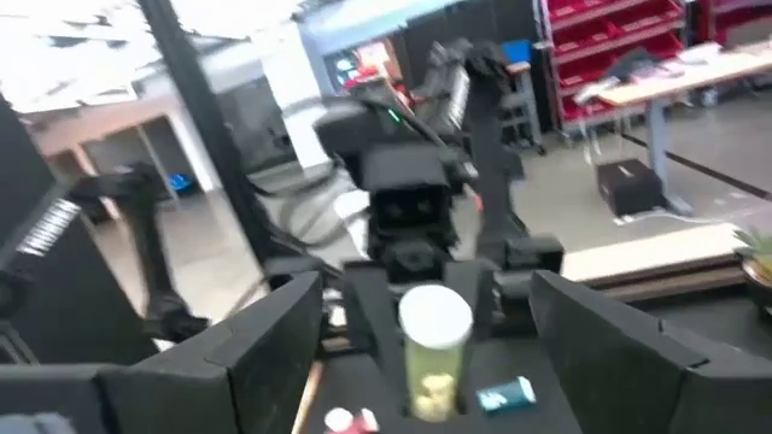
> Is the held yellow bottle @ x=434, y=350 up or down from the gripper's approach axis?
down
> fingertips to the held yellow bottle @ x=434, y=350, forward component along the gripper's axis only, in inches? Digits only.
1.1
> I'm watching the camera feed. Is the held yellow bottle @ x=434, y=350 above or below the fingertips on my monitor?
below
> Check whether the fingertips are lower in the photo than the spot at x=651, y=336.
no
